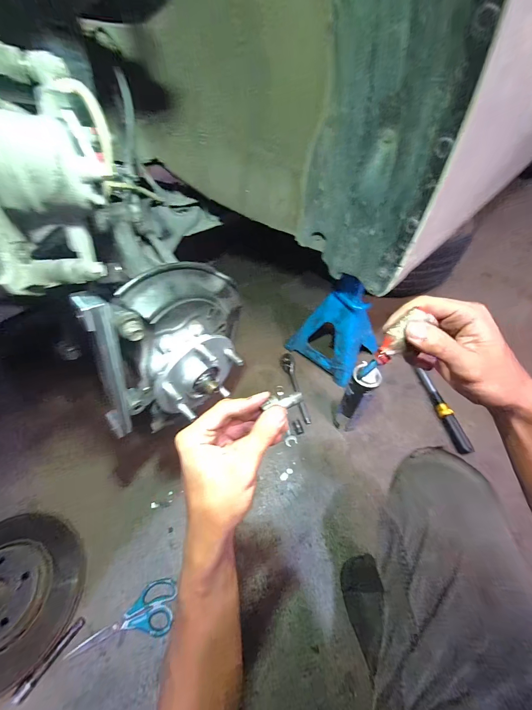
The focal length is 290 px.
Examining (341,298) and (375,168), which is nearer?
(375,168)

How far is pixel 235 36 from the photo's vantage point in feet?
1.493

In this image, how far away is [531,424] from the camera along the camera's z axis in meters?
0.261

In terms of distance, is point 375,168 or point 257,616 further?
point 257,616

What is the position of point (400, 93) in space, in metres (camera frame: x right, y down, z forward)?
(0.187, -0.364, 0.410)

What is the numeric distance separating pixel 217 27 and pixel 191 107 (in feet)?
0.410

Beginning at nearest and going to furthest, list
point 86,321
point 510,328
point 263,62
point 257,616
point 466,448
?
point 86,321
point 263,62
point 257,616
point 466,448
point 510,328

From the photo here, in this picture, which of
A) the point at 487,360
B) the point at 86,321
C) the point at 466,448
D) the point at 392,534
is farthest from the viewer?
the point at 466,448

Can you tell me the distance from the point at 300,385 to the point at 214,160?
61.8 centimetres

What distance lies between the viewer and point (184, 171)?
643 mm

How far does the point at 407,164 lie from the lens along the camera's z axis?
464mm

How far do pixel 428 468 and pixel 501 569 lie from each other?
0.116 m

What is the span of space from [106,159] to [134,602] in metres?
0.764

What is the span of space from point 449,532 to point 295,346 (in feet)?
2.310

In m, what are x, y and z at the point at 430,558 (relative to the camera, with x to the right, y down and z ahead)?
(0.179, 0.221, 0.319)

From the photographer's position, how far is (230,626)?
27.6 cm

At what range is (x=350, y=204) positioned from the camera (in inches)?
22.38

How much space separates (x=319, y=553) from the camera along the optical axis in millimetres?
647

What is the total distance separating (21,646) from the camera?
1.878 ft

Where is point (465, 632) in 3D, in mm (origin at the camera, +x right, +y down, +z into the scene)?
(204, 284, 302)

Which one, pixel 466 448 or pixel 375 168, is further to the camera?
pixel 466 448

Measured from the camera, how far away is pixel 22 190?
9.41 inches

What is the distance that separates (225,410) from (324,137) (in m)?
0.525
